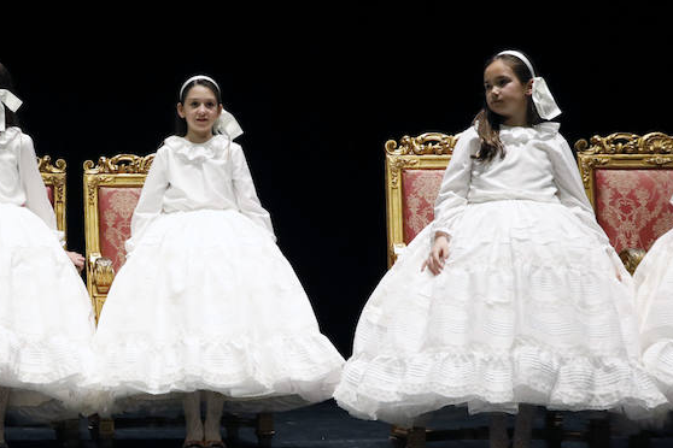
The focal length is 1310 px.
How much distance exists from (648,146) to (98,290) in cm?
227

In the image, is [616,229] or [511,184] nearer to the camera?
[511,184]

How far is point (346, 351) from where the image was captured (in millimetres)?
6537

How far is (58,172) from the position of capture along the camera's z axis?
5.55 metres

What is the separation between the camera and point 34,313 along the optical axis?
4326 millimetres

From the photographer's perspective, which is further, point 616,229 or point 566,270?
point 616,229

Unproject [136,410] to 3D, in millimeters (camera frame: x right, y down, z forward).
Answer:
(-736, 690, 4780)

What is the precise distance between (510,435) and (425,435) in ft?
2.43

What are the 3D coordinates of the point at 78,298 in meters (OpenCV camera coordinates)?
(-0.90, 0.26, 4.52)

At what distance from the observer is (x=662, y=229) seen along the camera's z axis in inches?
212

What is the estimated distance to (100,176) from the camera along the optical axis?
548 centimetres

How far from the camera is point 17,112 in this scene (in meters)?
6.21

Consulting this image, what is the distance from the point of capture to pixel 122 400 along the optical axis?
458cm

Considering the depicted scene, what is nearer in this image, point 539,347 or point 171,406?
point 539,347

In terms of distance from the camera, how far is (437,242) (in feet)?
13.8

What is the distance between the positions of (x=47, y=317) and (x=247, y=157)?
7.14 ft

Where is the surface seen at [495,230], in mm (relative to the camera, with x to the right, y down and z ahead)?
(489, 22, 4188)

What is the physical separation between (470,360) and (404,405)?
0.77 feet

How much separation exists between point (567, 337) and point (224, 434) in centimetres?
164

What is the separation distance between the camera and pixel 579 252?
4.16 meters

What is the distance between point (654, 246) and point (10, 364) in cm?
222
